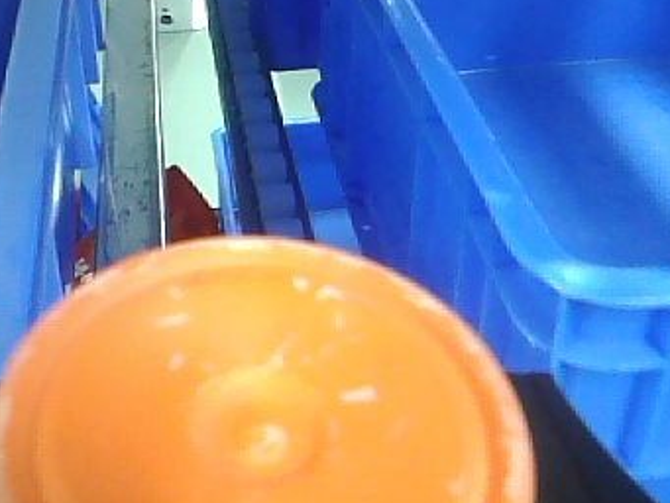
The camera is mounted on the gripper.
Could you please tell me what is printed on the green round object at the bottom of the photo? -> The round object at the bottom is orange, not green, and no printing can be made out on it.
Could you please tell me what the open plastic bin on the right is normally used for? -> Storing or carrying items
Camera distance of the orange cylinder near 260,423? Answer in mm. -> 84 mm
Please determine whether the point near 252,109 is closer to the camera than the surface at 266,301. -> nope
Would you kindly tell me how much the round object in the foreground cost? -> Can't tell from the photo
